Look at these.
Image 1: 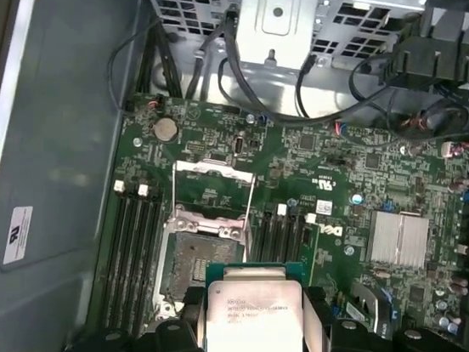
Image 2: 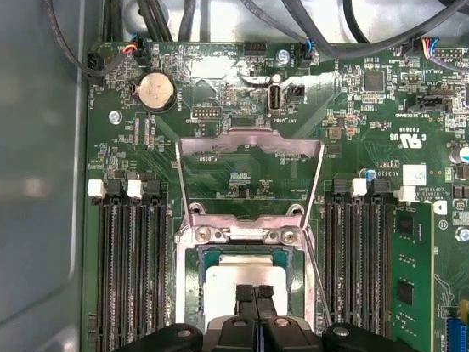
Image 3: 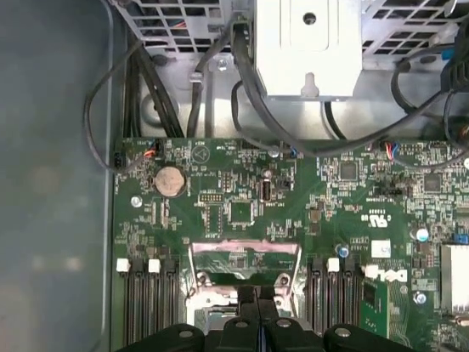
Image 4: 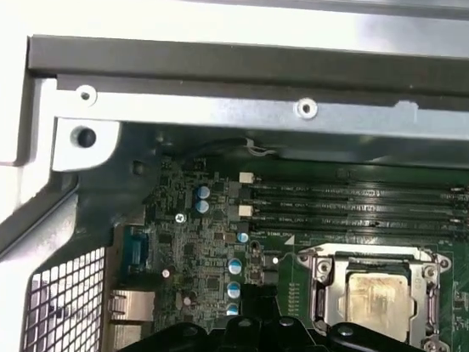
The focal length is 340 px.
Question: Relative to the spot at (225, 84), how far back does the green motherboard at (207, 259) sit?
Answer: 146 millimeters

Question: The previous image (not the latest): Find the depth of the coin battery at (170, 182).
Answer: 228 millimeters

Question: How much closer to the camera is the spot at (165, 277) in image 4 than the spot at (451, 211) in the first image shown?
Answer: 66 millimeters

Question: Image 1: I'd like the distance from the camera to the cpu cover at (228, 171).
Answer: 246 millimeters

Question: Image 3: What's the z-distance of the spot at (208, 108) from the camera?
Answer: 249 millimeters

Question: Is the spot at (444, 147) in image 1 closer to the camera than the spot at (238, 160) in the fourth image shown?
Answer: no

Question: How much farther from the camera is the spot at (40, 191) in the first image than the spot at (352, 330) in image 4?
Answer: 89 millimeters

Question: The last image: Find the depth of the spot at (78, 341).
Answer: 157 millimeters

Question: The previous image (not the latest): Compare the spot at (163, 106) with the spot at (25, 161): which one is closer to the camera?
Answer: the spot at (25, 161)

